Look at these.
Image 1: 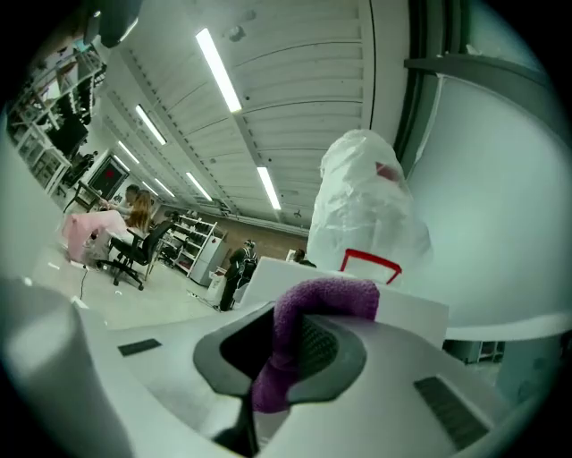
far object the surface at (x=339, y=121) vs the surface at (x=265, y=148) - The surface at (x=265, y=148)
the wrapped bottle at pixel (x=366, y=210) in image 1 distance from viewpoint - 21 centimeters
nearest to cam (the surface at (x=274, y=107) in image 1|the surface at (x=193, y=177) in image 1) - The surface at (x=274, y=107) in image 1
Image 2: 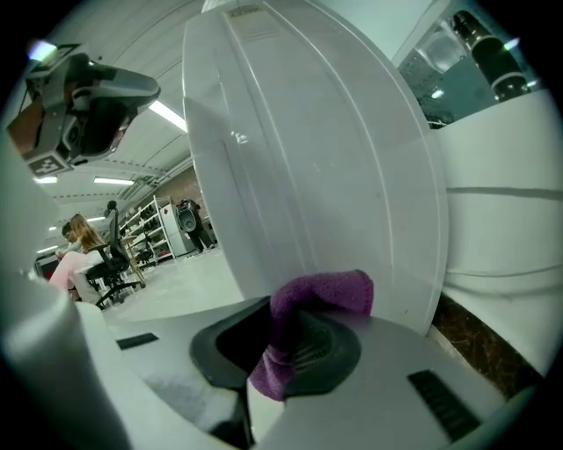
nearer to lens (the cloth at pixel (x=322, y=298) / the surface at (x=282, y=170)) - The cloth at pixel (x=322, y=298)
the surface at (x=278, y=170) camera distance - 11 centimeters
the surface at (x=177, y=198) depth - 338 centimeters
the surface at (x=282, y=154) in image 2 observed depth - 10 centimeters
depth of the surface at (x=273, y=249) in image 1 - 384 centimeters
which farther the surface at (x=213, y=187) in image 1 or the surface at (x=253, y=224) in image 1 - The surface at (x=253, y=224) in image 1
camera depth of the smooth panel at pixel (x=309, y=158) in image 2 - 10 centimeters
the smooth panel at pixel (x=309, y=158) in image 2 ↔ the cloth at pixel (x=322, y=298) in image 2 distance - 11 centimeters
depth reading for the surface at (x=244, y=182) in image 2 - 11 centimeters
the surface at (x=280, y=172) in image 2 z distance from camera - 11 centimeters
